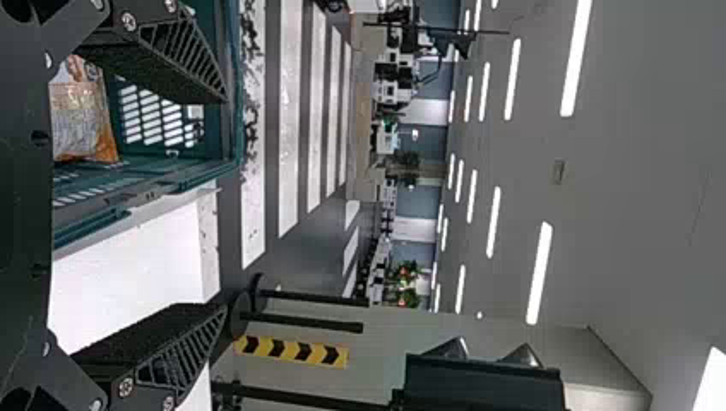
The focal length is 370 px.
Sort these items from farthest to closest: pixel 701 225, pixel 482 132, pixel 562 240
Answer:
pixel 482 132
pixel 562 240
pixel 701 225

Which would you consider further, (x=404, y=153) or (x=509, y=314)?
(x=404, y=153)

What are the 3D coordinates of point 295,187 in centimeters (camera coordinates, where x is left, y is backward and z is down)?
(67.6, -371.4, -16.2)

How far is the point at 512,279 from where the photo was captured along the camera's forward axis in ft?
16.794

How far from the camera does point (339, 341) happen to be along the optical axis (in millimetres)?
2672

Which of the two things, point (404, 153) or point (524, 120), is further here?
point (404, 153)

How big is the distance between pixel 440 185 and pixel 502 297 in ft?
24.120

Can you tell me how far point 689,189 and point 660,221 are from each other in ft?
0.967

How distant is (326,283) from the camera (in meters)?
5.707

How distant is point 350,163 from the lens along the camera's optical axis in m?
6.827

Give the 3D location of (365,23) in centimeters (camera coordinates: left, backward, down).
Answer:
(-4.0, -612.7, -299.6)

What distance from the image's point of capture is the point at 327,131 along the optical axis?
494.0cm

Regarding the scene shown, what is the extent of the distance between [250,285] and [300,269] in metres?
1.412

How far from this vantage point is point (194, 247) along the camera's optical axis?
642 millimetres

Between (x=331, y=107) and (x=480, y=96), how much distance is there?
4.991 metres

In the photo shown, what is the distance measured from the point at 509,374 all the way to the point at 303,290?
3037 mm

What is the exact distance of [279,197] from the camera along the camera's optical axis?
328.0 centimetres

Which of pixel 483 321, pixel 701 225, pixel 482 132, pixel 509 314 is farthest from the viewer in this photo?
pixel 482 132

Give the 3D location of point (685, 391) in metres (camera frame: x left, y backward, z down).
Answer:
(-1.765, -2.020, 1.028)

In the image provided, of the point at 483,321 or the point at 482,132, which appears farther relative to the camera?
the point at 482,132

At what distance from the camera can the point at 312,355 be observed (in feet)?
8.279

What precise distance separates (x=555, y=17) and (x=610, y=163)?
2.444m

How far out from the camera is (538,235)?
4364 millimetres
